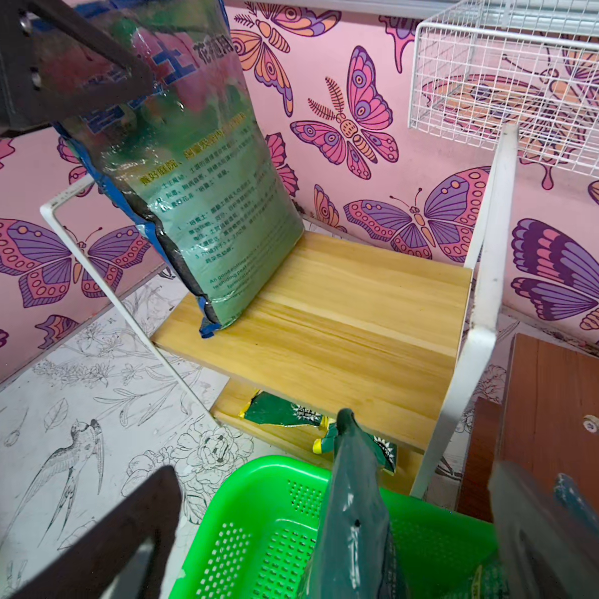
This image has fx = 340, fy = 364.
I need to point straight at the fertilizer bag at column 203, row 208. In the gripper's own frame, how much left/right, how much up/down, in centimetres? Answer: 11.0 centimetres left; 2.4 centimetres up
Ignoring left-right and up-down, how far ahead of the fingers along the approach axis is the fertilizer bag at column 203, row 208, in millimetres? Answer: 209 millimetres
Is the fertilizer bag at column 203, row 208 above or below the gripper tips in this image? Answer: Above
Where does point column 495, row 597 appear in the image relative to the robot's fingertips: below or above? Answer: Below
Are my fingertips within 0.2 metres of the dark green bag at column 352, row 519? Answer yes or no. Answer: Yes
